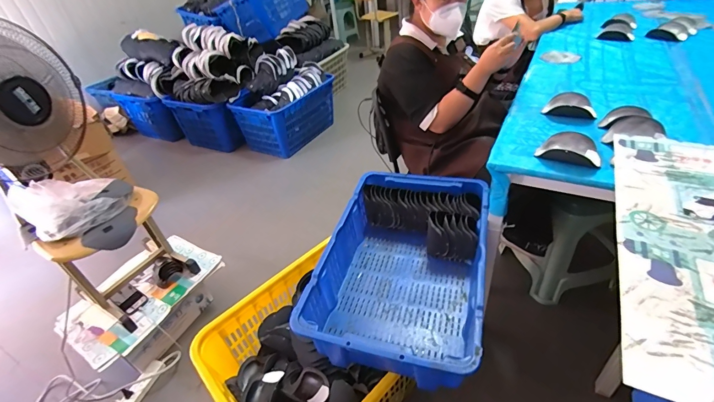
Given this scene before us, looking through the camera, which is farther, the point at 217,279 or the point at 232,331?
the point at 217,279

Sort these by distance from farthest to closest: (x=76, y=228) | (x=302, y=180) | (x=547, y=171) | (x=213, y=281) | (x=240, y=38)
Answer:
(x=240, y=38) > (x=302, y=180) > (x=213, y=281) > (x=76, y=228) > (x=547, y=171)

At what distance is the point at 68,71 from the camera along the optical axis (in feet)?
3.595

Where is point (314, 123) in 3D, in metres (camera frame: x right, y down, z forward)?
(-0.323, -0.592, 2.689)

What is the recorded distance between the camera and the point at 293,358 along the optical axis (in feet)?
3.495

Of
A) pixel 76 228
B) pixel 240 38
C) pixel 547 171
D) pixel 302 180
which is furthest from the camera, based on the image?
pixel 240 38

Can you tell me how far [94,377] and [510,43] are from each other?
185.4 centimetres

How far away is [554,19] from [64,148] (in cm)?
216.4

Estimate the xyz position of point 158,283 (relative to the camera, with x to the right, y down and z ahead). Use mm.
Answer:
(-783, 326, 1390)

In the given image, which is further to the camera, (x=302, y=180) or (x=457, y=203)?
(x=302, y=180)

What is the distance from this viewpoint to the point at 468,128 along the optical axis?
123.9 cm

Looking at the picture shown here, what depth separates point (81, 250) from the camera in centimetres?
107.0

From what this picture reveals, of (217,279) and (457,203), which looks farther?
(217,279)

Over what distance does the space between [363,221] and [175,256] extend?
814 millimetres

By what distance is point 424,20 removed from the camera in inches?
47.98

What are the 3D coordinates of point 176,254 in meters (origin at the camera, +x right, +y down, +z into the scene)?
(-0.750, 0.224, 1.467)

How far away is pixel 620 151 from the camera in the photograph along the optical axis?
58.4 cm

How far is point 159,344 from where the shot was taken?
4.550 feet

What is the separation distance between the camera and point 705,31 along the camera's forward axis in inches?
58.74

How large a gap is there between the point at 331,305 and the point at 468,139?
2.380 feet

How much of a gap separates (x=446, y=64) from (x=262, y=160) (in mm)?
1615

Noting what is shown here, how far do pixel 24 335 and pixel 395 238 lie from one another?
5.495 ft

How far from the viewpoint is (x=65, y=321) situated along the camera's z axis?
1314 mm
